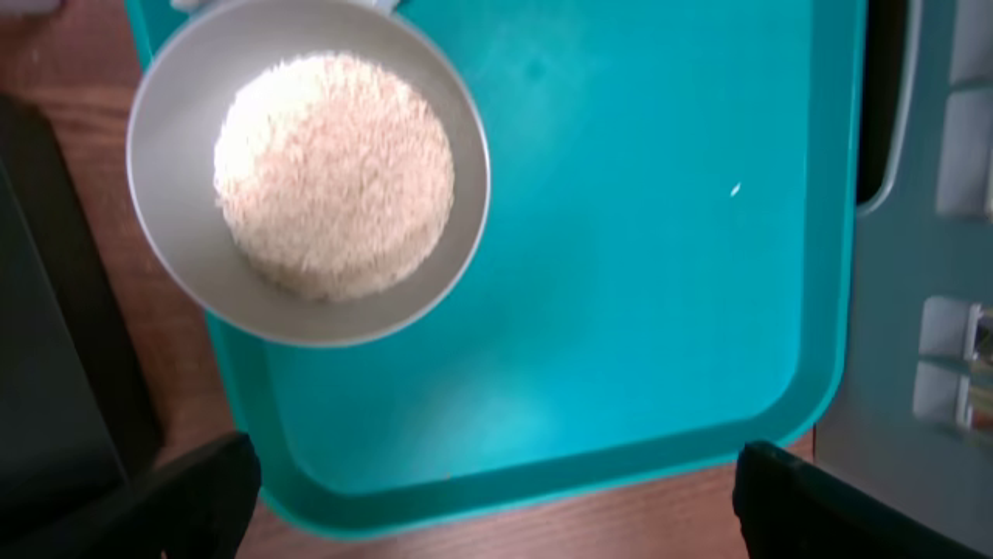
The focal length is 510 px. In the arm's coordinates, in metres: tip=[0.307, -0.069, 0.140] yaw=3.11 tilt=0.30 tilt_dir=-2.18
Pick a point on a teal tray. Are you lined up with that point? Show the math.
Teal tray: at (629, 347)
Spot straight below the gripper: (445, 288)
Gap right in the image: about 0.093 m
Gap up in the image: about -0.033 m
Image right, in the arm's axes = (cos(yaw), sin(yaw)) = (cos(3.11), sin(3.11)) = (-1.000, 0.032)
Image up, in the arm's axes = (-sin(yaw), cos(yaw)) = (-0.032, -1.000)
Move = gap right * image right + gap up * image up = 0.093 * (-1.000, 0.032) + (-0.033) * (-0.032, -1.000) = (-0.092, 0.036) m
New position = tip + move = (0.307, -0.069) + (-0.092, 0.036) = (0.215, -0.033) m
Distance to move = sqrt((-0.092)^2 + 0.036^2) = 0.099 m
Lined up (within 0.02 m)? 0.099 >= 0.02, so no
